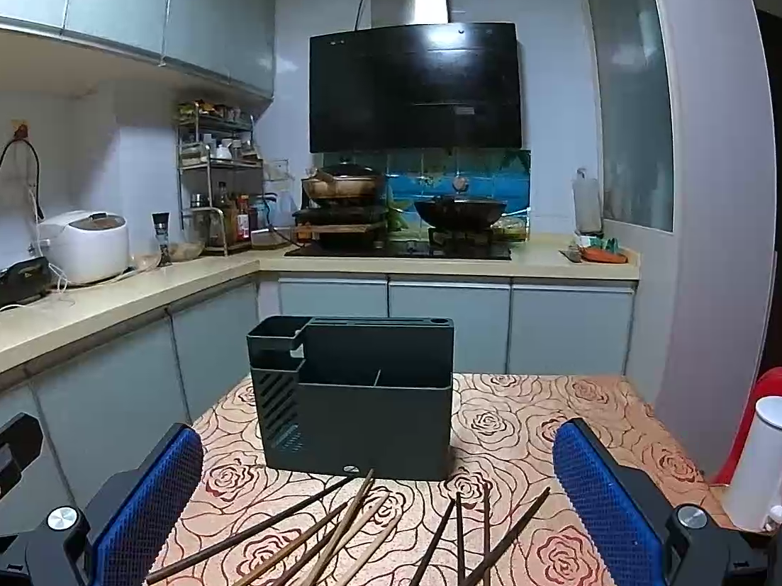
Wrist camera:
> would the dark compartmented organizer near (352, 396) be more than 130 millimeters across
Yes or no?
yes
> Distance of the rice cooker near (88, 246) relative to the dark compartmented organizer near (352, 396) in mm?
1014
